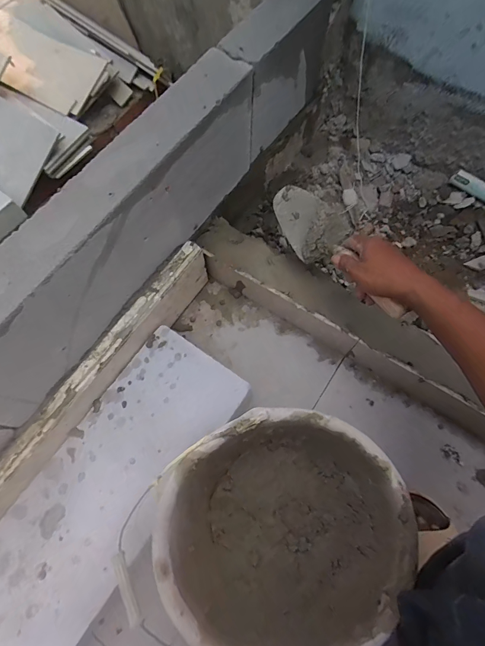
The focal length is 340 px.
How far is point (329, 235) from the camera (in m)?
0.510
